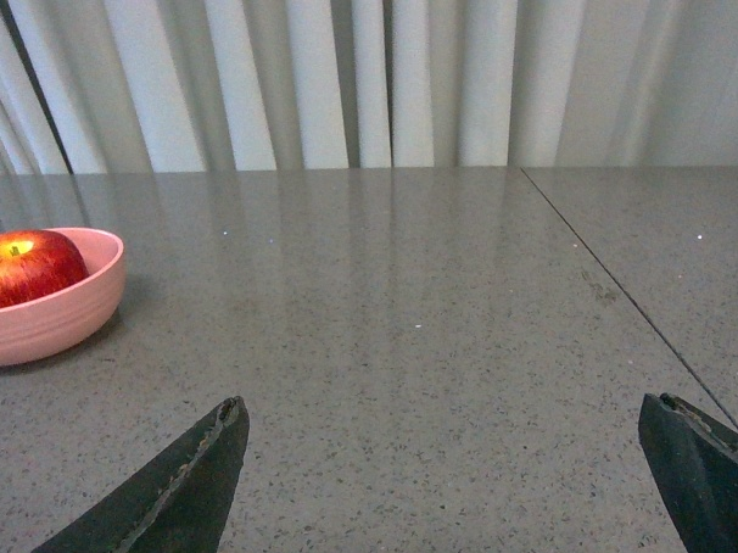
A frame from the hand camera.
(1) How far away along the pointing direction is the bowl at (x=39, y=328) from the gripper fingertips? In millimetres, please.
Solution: Only counting the approach direction, the bowl at (x=39, y=328) is forward of the fingertip plane by 167 millimetres.
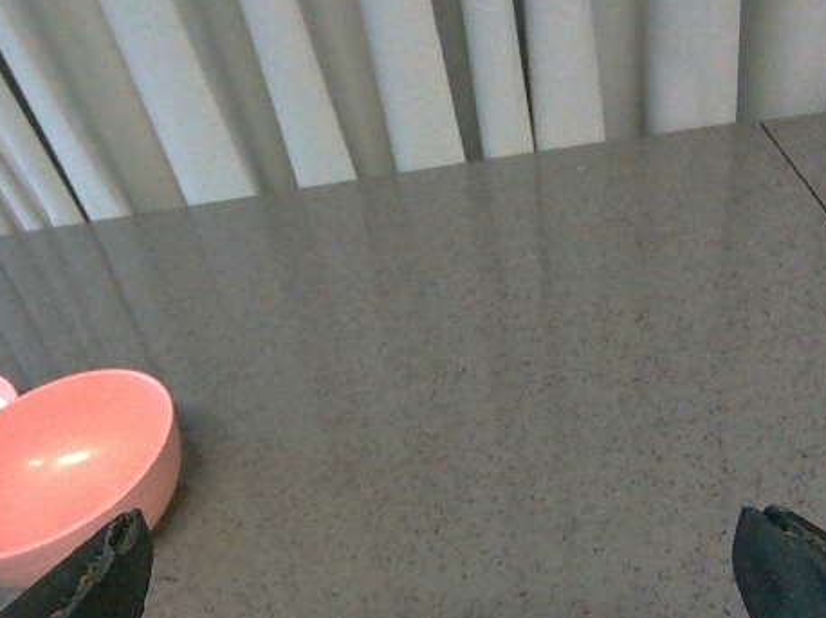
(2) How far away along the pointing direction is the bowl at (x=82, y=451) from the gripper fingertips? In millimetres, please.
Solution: Only counting the approach direction, the bowl at (x=82, y=451) is forward of the fingertip plane by 269 millimetres.
